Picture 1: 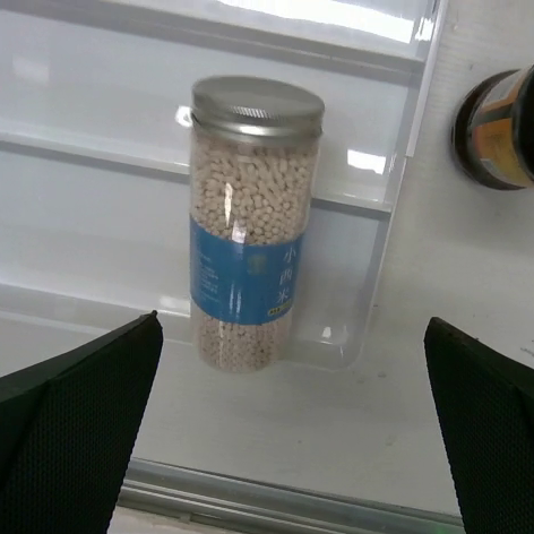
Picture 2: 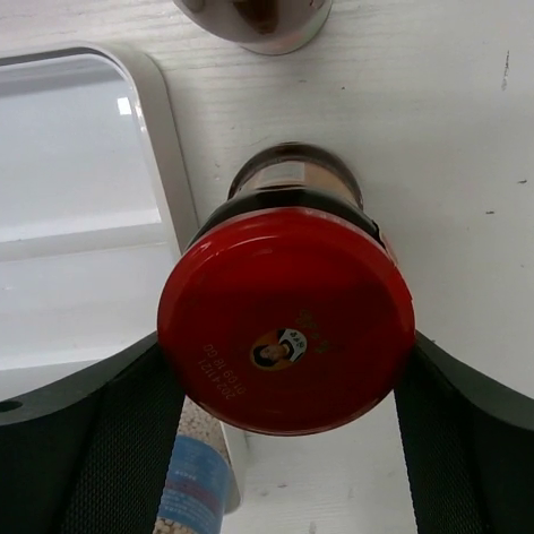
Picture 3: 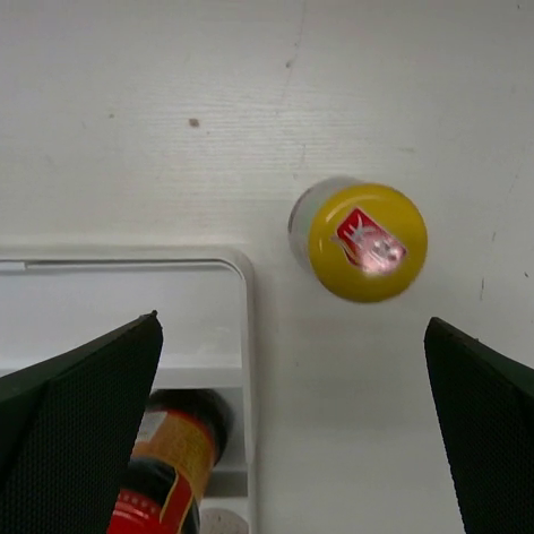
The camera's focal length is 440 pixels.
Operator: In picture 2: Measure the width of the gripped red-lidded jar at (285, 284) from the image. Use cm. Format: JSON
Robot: {"value_cm": 6.3}
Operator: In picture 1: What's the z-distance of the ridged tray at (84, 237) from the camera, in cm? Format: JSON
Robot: {"value_cm": 29.2}
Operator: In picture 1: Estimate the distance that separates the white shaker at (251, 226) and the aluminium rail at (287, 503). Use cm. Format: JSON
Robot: {"value_cm": 25.1}
